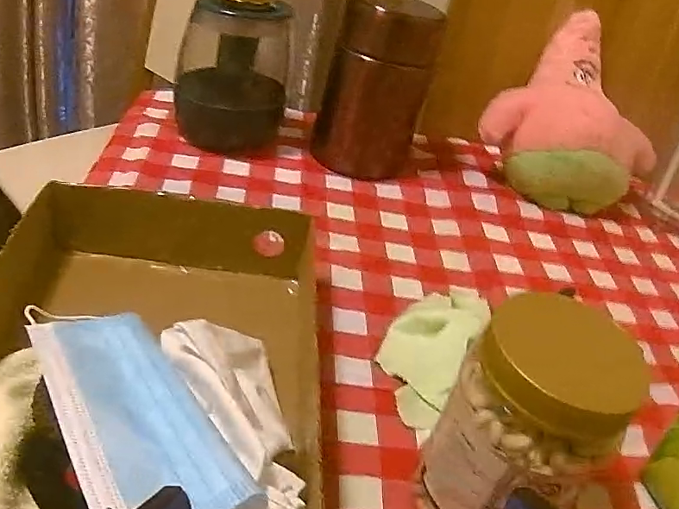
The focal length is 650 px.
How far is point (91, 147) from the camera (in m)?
1.317
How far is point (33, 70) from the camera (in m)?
1.499
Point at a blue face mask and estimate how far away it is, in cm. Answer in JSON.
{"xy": [134, 428], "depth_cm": 31.1}
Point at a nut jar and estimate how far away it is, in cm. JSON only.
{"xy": [541, 405], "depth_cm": 29.8}
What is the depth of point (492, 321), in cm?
32.6
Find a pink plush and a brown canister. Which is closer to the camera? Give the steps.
Pink plush: pixel (565, 109), depth ~ 66.7 cm
Brown canister: pixel (392, 34), depth ~ 60.1 cm
Comparison: 60.1 < 66.7
Answer: brown canister
